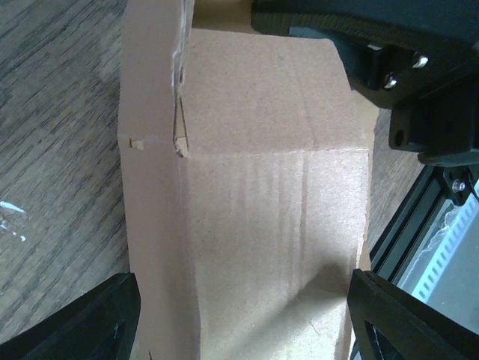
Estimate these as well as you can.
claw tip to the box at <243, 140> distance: 2.0 inches
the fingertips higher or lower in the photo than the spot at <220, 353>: higher
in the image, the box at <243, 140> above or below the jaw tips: above
